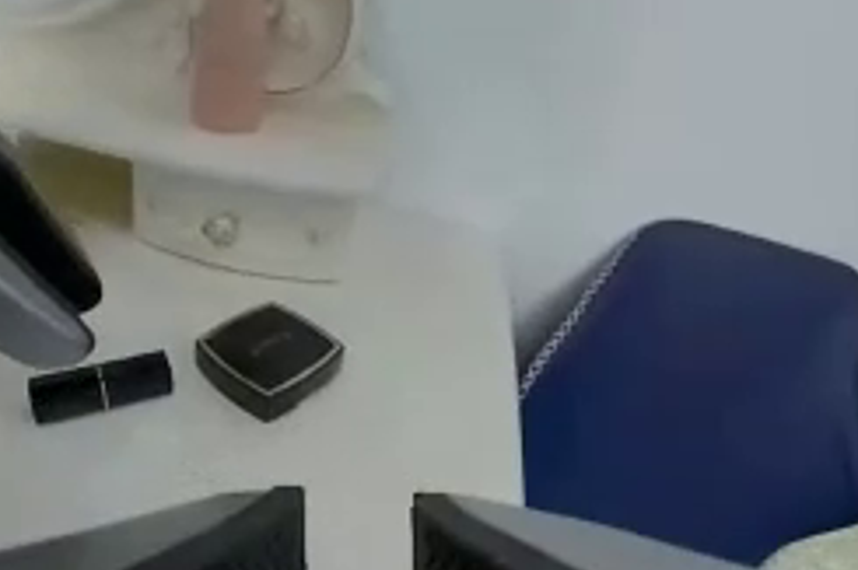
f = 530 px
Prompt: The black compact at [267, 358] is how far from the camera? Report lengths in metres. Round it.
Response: 0.28 metres

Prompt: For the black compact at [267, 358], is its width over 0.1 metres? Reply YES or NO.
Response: NO

